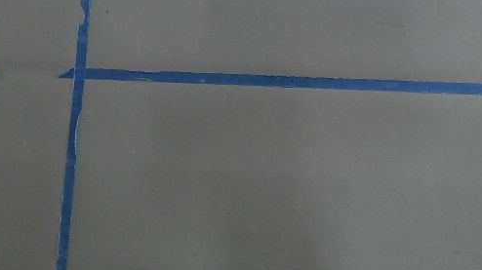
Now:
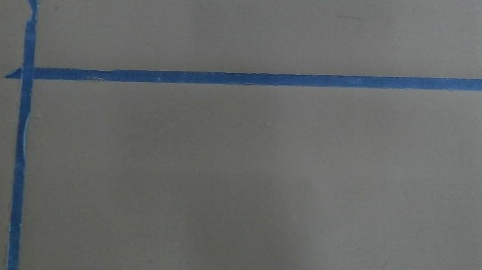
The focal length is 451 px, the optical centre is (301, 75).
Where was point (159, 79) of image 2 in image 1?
[202, 81]
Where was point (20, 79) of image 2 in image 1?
[72, 79]
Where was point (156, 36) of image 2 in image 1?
[200, 40]
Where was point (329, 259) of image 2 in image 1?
[364, 258]
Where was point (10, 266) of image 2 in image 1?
[60, 256]
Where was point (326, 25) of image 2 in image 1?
[363, 31]
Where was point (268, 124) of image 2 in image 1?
[306, 125]
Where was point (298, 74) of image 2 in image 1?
[335, 78]
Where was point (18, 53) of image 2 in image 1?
[70, 54]
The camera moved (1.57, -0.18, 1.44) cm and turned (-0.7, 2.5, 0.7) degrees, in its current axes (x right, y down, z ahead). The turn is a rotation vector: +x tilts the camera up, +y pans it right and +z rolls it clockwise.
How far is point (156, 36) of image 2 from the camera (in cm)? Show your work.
Match in image 1: (200, 40)
Lens distortion: small
Without the rotation = (200, 40) rotated by (0.7, -2.5, -0.7) degrees = (179, 35)
Parallax in x = 179 - 156 = 23 px
Pixels from centre = 179 - 301 = -122 px
Depth = (focal length * move right - pixels from centre * move ahead) / parallax = (451 * 1.57 - (-122) * 1.44) / 23 = (708.07 - (-175.68)) / 23 = 883.75 / 23 = 38.4 cm
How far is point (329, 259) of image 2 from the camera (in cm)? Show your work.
Match in image 1: (364, 258)
Lens distortion: small
Without the rotation = (364, 258) rotated by (0.7, -2.5, -0.7) degrees = (346, 250)
Parallax in x = 346 - 329 = 17 px
Pixels from centre = 346 - 301 = 45 px
Depth = (focal length * move right - pixels from centre * move ahead) / parallax = (451 * 1.57 - 45 * 1.44) / 17 = (708.07 - 64.8) / 17 = 643.27 / 17 = 37.8 cm
